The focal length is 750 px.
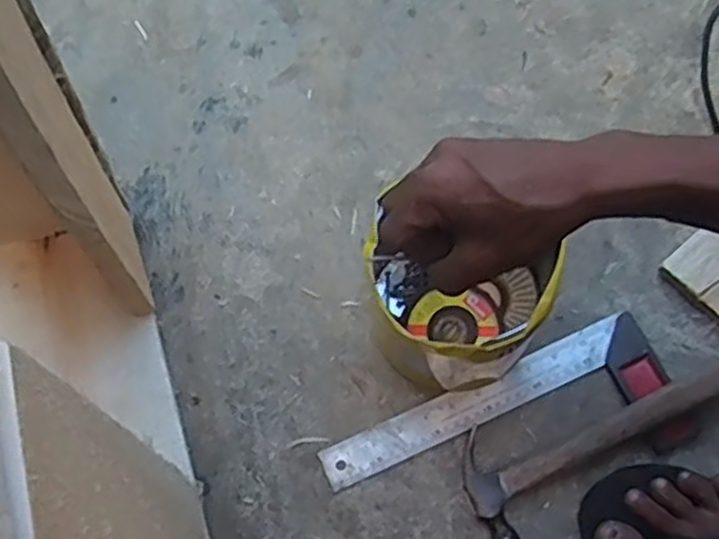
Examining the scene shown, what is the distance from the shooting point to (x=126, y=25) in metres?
0.803

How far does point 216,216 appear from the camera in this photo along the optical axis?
0.728m

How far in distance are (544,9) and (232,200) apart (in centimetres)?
37.5

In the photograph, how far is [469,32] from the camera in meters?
0.779

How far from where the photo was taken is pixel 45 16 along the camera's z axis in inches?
31.81

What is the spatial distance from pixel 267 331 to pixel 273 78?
268 millimetres

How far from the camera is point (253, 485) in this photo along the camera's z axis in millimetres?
640

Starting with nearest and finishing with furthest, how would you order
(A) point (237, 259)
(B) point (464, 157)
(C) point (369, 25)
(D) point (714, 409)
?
1. (B) point (464, 157)
2. (D) point (714, 409)
3. (A) point (237, 259)
4. (C) point (369, 25)

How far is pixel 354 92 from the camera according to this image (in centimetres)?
76.3

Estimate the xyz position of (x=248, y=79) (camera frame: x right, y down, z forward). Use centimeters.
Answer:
(-11.4, -19.5, 77.5)

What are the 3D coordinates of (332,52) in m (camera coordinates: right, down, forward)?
(-0.028, -0.223, 0.777)

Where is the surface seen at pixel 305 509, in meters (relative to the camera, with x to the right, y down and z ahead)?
(-0.045, 0.203, 0.629)

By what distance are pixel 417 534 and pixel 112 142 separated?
1.581 ft

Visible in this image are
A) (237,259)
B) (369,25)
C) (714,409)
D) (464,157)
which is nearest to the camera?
(464,157)

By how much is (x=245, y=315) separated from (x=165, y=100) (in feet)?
0.816

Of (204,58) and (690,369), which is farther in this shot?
(204,58)

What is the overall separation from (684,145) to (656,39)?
435mm

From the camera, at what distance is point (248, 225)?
28.40 inches

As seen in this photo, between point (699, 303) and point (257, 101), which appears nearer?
point (699, 303)

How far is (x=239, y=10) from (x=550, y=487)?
57.1cm

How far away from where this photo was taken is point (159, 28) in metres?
0.802

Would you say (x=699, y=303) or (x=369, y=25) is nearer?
(x=699, y=303)

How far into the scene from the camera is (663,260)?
666 millimetres
